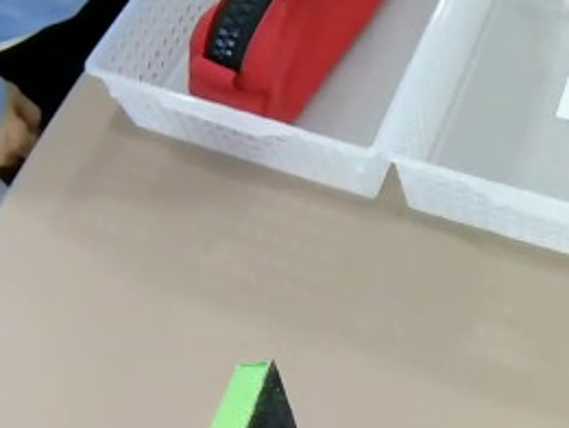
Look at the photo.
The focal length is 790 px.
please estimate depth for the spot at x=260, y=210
Roughly 53.9 cm.

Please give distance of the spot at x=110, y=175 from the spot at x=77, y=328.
Roughly 11.7 cm.

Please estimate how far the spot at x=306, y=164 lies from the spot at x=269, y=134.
Roughly 4.3 cm.

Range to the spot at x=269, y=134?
Roughly 48.2 cm.

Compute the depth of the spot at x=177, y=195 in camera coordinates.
Roughly 55.5 cm.

